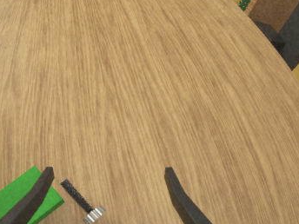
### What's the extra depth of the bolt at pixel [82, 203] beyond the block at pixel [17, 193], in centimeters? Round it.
2 centimeters

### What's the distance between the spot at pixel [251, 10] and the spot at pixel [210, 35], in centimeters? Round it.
124 centimeters

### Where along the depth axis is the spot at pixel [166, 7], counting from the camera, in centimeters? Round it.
36 centimeters

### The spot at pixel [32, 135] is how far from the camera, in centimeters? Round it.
17 centimeters

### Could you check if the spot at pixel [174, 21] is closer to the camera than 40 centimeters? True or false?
True

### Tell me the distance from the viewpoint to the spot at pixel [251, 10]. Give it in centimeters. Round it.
126 centimeters

